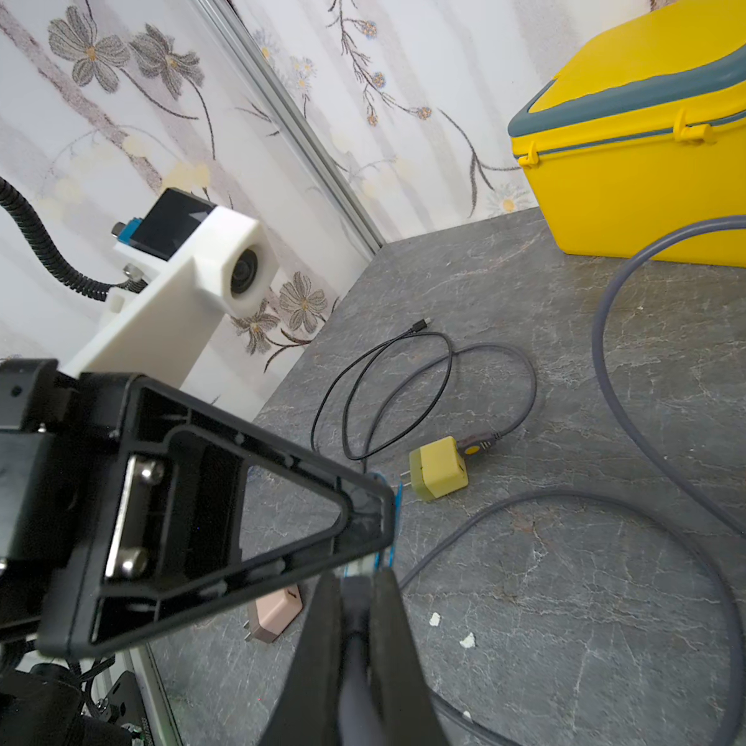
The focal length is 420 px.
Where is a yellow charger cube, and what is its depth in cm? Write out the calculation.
Location: (434, 462)
Opposite edges: (411, 480), (462, 458)
Apparent span = √((462 - 411)² + (480 - 458)²) = 56 px
True span ≈ 4.8 cm
Distance = focal length × true span / apparent span = 420 × 4.8 / 56 = 36.0 cm
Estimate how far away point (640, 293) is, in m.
0.384
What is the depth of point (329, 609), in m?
0.080
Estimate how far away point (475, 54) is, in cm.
53.4
